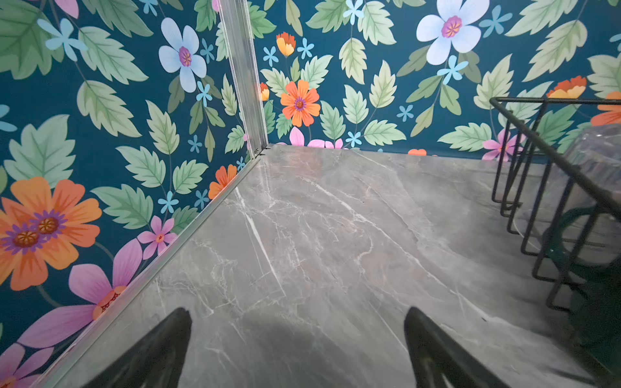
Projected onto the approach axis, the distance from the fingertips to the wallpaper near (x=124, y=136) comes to 7.7 inches.
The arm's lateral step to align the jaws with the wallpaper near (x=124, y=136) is 8.2 inches to the left.
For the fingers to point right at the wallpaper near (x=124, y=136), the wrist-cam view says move up.
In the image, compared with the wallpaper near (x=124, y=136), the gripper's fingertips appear lower.
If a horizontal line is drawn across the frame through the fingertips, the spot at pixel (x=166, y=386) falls below it.
